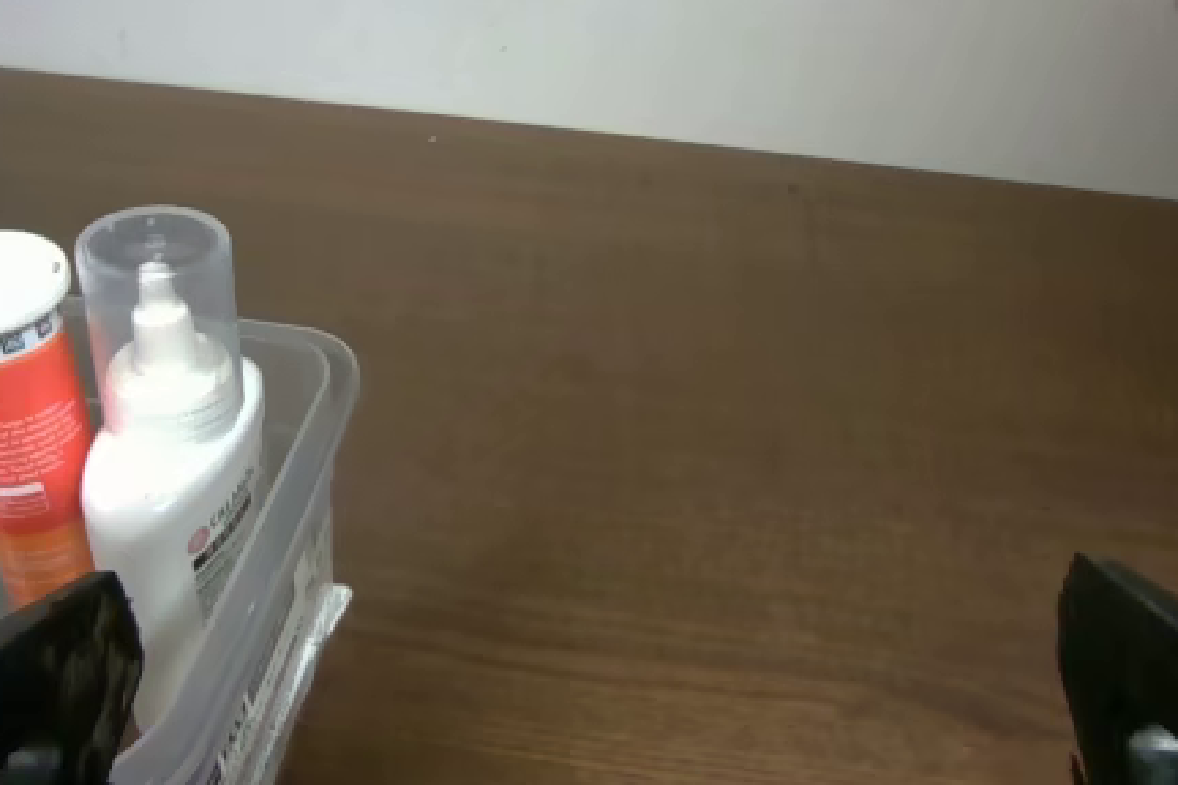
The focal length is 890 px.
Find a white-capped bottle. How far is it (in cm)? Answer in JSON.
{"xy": [173, 491], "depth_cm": 19.1}
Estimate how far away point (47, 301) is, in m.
0.176
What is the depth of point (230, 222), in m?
0.482
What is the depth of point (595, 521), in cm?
32.5
